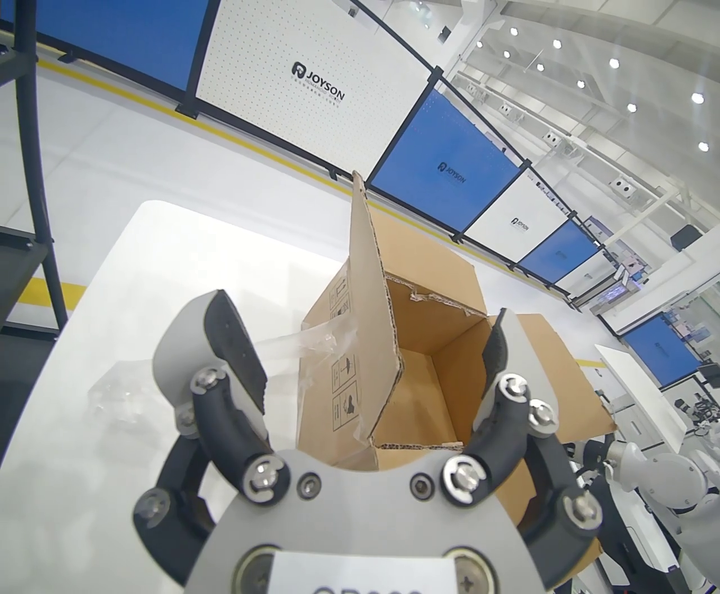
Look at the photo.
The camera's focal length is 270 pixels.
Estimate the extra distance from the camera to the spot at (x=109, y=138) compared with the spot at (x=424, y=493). 1245 millimeters more distance.
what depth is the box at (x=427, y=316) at Looks like 470 millimeters.
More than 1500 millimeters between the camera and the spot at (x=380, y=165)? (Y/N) Y
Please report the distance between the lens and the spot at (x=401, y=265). Roughly 412 millimeters from the viewpoint.
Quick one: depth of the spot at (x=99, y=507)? Its depth is about 208 millimeters.
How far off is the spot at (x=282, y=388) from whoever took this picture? Depth: 372 millimeters.
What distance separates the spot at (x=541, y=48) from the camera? Roughly 5587 millimeters from the viewpoint.
